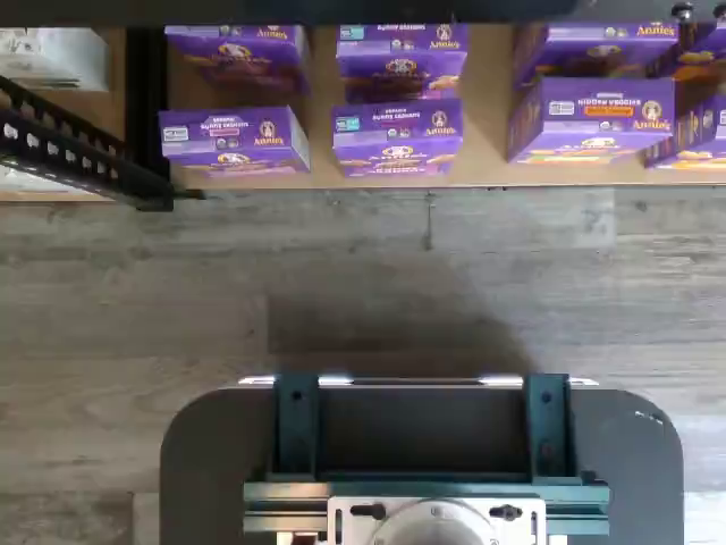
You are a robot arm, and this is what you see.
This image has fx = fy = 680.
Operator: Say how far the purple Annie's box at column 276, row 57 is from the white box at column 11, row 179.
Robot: 35.6 cm
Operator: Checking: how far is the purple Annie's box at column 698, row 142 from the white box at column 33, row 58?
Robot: 74.3 cm
